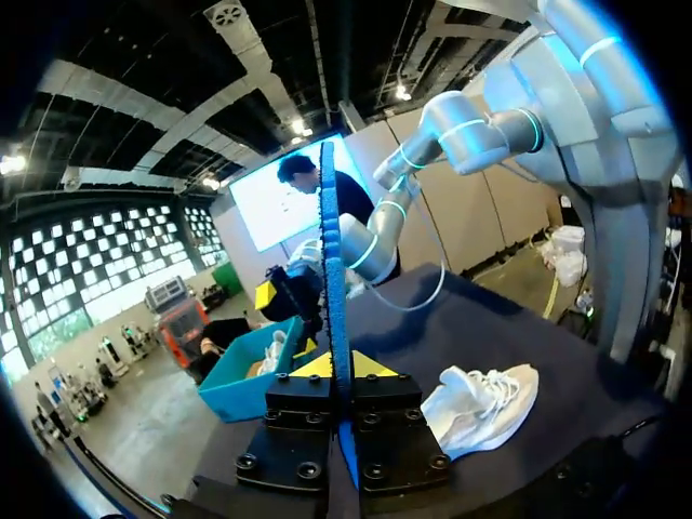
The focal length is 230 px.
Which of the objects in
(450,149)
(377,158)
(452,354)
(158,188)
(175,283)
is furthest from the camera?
(158,188)

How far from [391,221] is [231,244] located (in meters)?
2.38

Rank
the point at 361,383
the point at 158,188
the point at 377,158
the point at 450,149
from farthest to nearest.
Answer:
the point at 158,188 → the point at 377,158 → the point at 450,149 → the point at 361,383

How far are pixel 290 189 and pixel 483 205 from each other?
1.98 metres

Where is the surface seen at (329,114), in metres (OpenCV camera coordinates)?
(-0.406, -4.140, 5.311)

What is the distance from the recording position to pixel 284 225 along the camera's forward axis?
5.799 ft

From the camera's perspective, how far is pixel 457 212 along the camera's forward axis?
213.0 cm

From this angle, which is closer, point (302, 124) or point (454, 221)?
point (454, 221)

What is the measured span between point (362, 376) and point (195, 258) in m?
7.99

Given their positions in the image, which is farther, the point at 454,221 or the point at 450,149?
the point at 454,221

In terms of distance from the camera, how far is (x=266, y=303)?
37.2cm

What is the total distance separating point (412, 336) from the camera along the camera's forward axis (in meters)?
0.63

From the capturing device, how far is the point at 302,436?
0.06 meters

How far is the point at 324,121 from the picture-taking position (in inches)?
227.73

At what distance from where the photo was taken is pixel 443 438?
0.705ft

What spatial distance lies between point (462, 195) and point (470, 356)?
2.12 m

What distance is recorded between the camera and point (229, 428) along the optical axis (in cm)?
48.7

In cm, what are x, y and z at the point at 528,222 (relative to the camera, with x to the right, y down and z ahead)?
(224.0, -51.6, 208.4)

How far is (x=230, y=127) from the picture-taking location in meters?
4.32

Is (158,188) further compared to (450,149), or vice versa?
(158,188)

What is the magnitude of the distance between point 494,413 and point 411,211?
6.962ft

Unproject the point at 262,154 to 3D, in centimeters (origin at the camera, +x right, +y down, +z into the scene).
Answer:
(-235.7, -318.6, 575.6)

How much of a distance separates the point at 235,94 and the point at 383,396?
5013 mm
